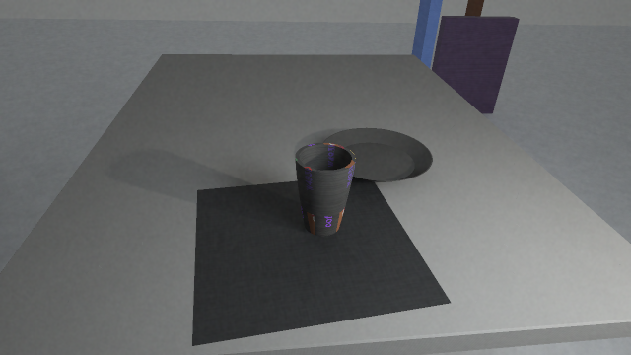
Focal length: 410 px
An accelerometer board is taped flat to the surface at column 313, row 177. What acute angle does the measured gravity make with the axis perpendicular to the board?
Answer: Roughly 86 degrees
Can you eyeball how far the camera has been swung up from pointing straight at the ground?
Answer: Roughly 58 degrees
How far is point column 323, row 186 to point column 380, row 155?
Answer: Roughly 25.1 cm
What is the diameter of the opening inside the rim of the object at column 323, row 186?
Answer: Roughly 6.2 cm
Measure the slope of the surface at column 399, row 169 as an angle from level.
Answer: Roughly 0 degrees
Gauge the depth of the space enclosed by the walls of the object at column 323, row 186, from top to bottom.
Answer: Roughly 9.4 cm
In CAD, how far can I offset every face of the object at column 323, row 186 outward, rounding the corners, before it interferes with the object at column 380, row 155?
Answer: Roughly 7.0 cm
